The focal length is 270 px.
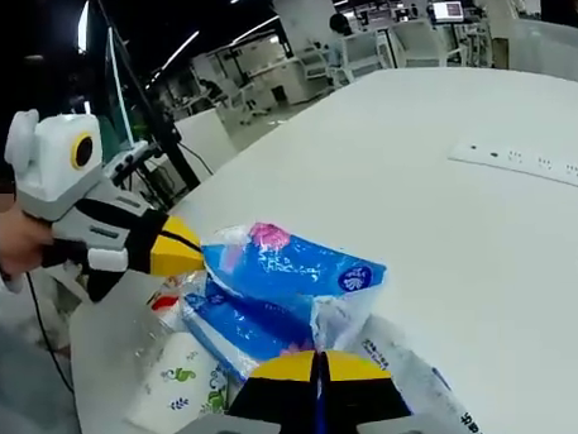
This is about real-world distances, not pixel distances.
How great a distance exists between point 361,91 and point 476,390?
29.22 inches

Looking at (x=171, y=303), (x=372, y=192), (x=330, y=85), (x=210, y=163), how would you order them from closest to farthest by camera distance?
1. (x=171, y=303)
2. (x=372, y=192)
3. (x=210, y=163)
4. (x=330, y=85)

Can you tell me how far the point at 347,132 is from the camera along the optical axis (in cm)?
46.5

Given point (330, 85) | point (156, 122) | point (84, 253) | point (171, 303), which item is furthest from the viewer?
point (330, 85)

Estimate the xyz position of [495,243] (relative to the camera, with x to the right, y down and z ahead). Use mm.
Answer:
(172, 20, 175)

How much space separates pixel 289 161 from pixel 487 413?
0.439 metres

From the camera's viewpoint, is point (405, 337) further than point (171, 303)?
No

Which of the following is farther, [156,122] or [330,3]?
[330,3]

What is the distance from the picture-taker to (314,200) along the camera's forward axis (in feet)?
1.085

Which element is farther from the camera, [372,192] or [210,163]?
[210,163]

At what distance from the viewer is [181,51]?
440.3 centimetres

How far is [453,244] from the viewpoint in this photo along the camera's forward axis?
19.5 centimetres

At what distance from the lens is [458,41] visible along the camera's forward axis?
177.8 centimetres

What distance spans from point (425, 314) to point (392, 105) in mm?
472

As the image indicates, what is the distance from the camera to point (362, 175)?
332mm

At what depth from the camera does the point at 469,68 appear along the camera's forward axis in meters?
0.590

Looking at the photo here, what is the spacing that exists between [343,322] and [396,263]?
103 millimetres

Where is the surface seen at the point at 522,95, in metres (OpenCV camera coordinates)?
(0.479, -0.269, 0.352)

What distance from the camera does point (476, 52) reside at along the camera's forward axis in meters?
1.788

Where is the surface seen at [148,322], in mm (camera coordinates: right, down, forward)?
(-124, 89, 196)

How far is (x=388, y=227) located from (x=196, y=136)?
184.3 centimetres

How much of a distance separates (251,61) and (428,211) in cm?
571.9

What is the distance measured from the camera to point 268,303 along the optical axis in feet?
0.534
